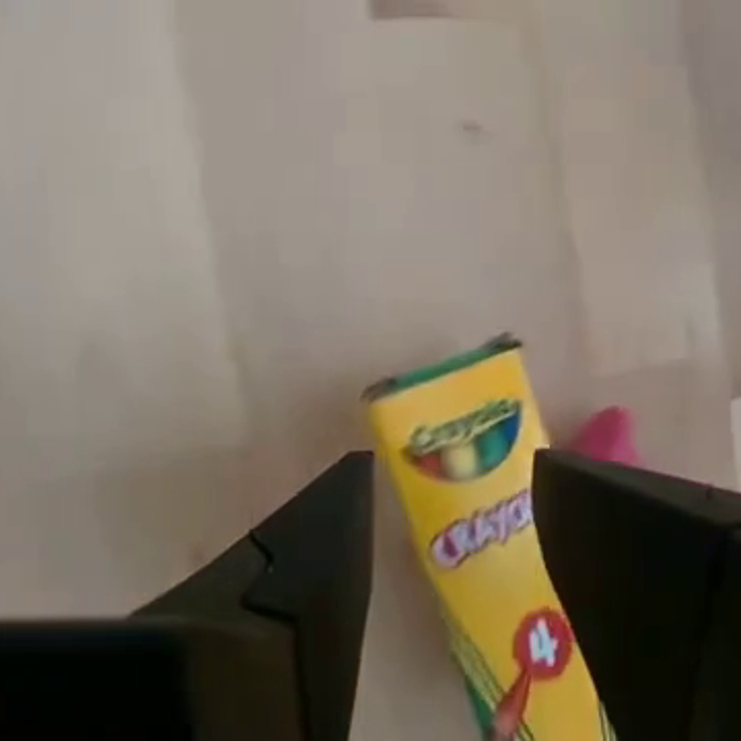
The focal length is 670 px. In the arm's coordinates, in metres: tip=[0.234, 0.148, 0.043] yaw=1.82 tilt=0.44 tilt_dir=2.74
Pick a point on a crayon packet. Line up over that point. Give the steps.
Crayon packet: pixel (476, 513)
Where the gripper would land: (410, 457)
Error right in the picture ≈ 0.015 m
Error up in the picture ≈ -0.012 m
Picture right, in the arm's axes = (cos(yaw), sin(yaw)) = (cos(1.82), sin(1.82)) = (-0.247, 0.969)
Picture up, in the arm's axes = (-sin(yaw), cos(yaw)) = (-0.969, -0.247)
Move = error right · picture right + error up · picture up = 0.015 · (-0.247, 0.969) + (-0.012) · (-0.969, -0.247) = (0.008, 0.017) m
Goal = tip + move = (0.234, 0.148) + (0.008, 0.017) = (0.242, 0.165) m
Distance to move = √(0.008² + 0.017²) = 0.019 m
Lined up already (within 0.02 m)? 0.019 < 0.02, so yes
